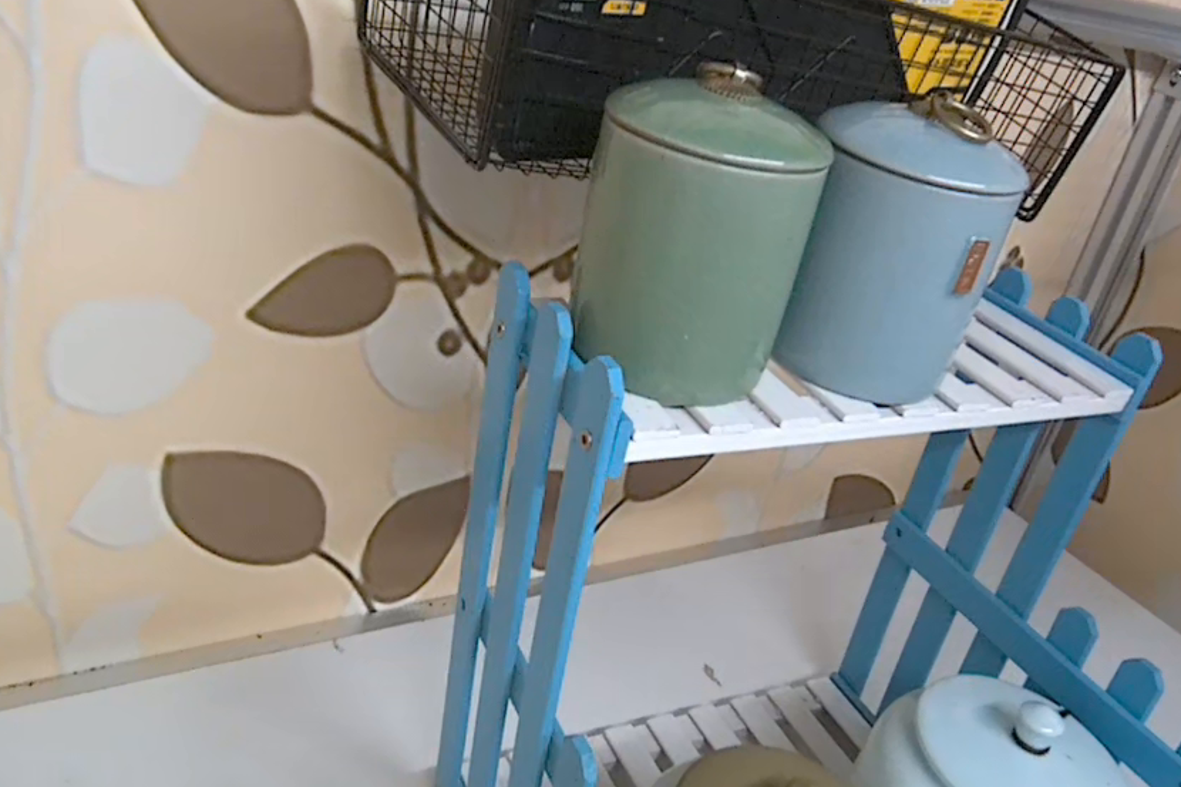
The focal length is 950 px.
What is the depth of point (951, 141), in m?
0.338
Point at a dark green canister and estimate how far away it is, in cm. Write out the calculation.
Pixel: (712, 162)
Edge pixels: (588, 201), (799, 265)
Span in the image = sqrt((799 - 588)^2 + (265 - 201)^2) = 220 px
True span: about 7.5 cm
Distance = focal length * true span / span in the image = 950 * 7.5 / 220 = 32.4 cm
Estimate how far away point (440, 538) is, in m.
0.668
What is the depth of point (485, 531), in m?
0.422
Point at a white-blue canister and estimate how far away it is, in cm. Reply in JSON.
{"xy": [921, 198], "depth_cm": 33.2}
